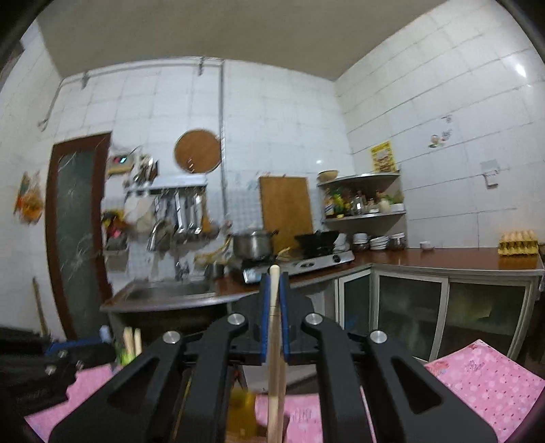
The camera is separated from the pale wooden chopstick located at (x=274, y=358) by 0.1m.
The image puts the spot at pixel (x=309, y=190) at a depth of 1.8m.
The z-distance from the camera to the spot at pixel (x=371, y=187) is 1.7m.
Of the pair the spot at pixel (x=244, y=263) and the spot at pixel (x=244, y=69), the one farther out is the spot at pixel (x=244, y=69).
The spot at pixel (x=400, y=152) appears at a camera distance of 1.5m.
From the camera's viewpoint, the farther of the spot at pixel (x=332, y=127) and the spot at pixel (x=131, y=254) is the spot at pixel (x=332, y=127).
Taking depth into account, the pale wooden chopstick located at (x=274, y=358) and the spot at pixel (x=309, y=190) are 1.7m apart.
